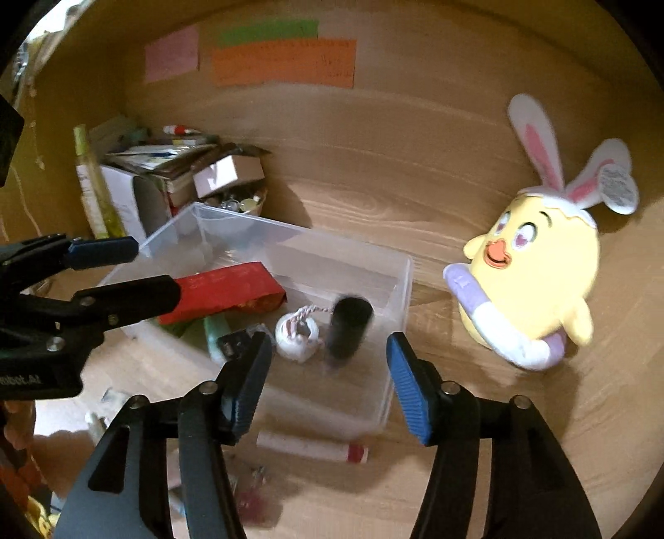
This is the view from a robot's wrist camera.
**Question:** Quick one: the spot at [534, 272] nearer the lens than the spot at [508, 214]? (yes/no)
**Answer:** Yes

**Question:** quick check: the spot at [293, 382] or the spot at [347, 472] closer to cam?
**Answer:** The spot at [347, 472]

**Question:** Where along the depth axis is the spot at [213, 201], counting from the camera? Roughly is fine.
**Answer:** 30 cm

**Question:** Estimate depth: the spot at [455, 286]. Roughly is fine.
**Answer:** 22 cm

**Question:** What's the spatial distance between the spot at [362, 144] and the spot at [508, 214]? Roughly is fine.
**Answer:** 19 cm

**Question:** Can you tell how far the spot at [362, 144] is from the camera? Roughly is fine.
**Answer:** 28 cm

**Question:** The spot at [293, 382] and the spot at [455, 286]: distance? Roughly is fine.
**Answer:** 17 cm

